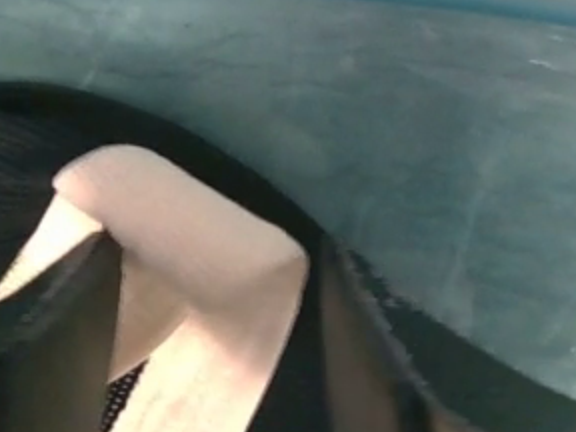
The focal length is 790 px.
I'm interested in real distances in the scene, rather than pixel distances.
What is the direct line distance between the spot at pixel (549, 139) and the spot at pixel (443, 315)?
Approximately 4.6 cm

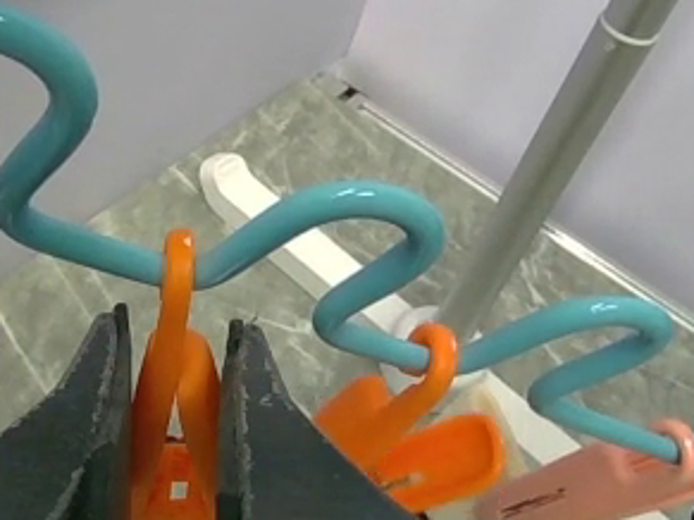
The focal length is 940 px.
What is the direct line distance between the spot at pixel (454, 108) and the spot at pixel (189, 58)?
Approximately 26.8 cm

